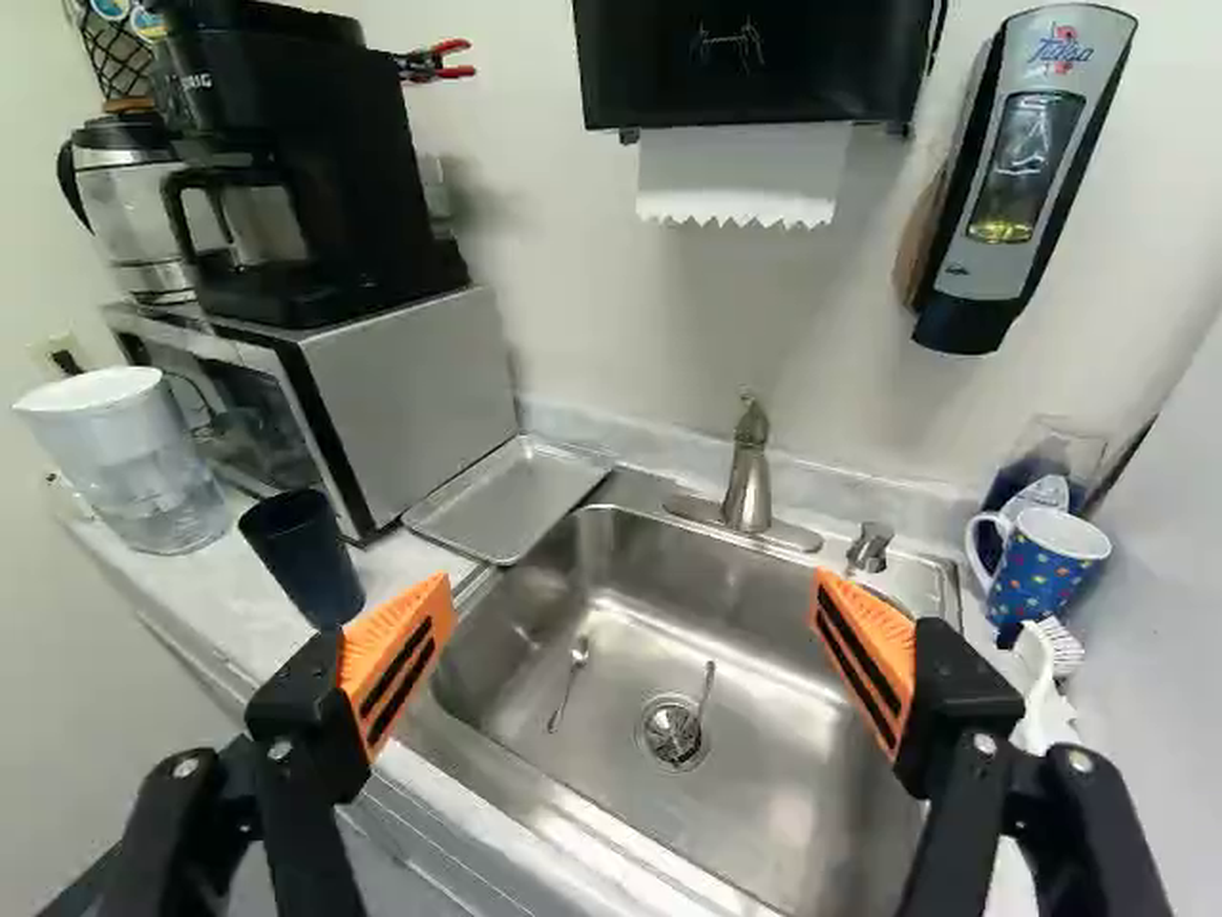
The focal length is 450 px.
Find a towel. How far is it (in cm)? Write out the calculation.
Pixel: (741, 178)
Opposite edges: (639, 169), (839, 177)
Size in the image = sqrt((839 - 639)**2 + (177 - 169)**2) = 200 px
Real size ~ 19.4 cm
Depth = focal length * real size / size in the image = 450 * 19.4 / 200 = 43.6 cm
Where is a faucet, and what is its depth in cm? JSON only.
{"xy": [745, 480], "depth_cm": 51.7}
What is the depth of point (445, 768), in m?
0.44
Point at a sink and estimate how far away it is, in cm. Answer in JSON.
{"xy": [785, 793], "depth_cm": 60.8}
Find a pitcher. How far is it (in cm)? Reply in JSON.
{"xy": [155, 480], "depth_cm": 62.8}
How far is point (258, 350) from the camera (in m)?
0.52
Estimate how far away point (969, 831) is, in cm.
8.6
